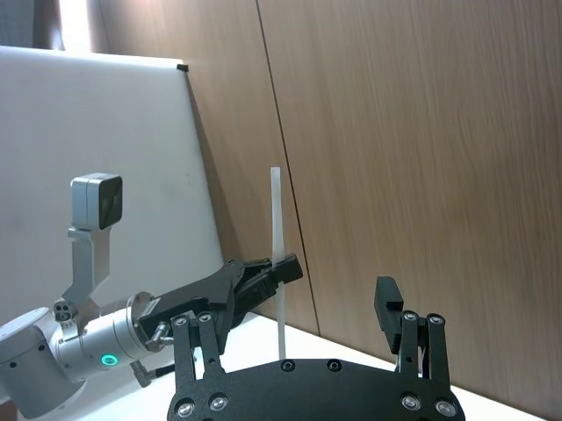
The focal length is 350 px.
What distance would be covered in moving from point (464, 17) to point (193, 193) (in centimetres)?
74.3

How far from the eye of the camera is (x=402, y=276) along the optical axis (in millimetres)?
518

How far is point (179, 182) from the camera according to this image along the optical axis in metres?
0.92

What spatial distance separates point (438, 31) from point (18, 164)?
2.633ft

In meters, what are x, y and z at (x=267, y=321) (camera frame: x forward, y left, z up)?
(0.835, 0.037, -0.268)

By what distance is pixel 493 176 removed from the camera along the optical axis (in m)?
0.39

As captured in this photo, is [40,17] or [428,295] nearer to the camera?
[428,295]

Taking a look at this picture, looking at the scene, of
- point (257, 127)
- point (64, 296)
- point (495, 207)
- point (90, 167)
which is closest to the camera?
point (64, 296)

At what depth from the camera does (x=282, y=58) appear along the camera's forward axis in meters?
0.62

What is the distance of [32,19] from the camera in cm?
133.9

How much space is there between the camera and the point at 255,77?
698 mm

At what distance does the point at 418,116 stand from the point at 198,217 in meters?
0.67

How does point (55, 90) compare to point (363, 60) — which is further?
point (55, 90)

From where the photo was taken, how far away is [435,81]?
1.363ft

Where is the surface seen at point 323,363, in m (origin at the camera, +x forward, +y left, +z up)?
(0.122, -0.015, -0.054)

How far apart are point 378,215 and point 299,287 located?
0.911 ft

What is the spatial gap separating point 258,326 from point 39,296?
47.9cm

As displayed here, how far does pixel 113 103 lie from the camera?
2.702ft

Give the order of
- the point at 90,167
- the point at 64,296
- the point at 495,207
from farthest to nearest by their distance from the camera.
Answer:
the point at 90,167
the point at 495,207
the point at 64,296

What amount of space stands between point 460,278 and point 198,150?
28.98 inches

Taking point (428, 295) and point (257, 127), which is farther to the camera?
point (257, 127)

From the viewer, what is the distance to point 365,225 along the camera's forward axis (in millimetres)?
554

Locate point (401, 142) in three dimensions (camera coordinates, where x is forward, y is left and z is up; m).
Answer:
(0.470, -0.163, 0.093)
